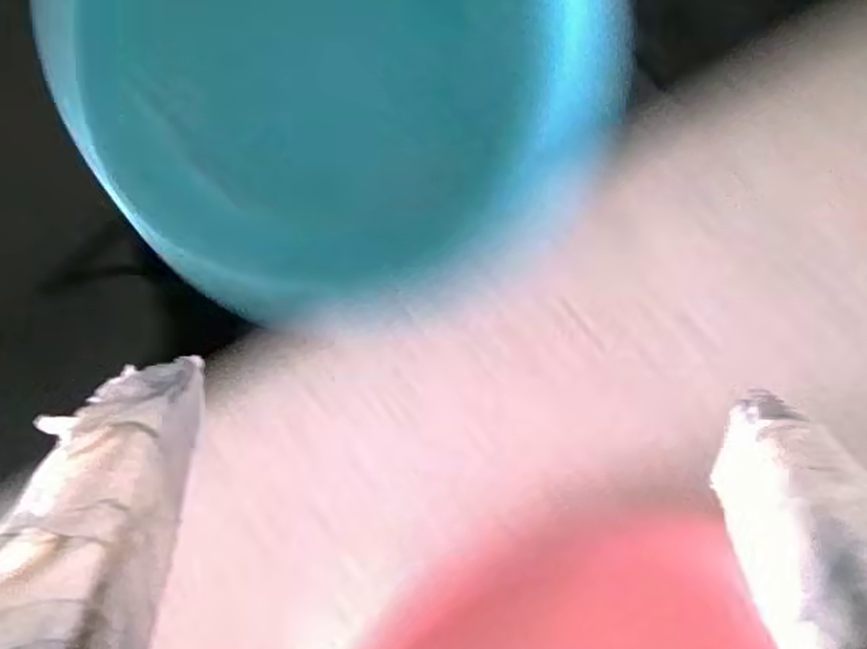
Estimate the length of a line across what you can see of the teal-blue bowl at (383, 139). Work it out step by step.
True size ≈ 15.4 cm
Opposite edges: (72, 139), (611, 139)
Apparent size = 611 − 72 = 539 px
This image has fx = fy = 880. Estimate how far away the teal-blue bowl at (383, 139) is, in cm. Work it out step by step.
Depth = focal length × true size / apparent size = 880 × 15.4 / 539 = 25.1 cm
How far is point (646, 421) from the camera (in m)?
0.307
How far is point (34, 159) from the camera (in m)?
0.230
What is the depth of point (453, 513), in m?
0.301
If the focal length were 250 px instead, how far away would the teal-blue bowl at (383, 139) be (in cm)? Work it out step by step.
Depth = focal length × true size / apparent size = 250 × 15.4 / 539 = 7.1 cm
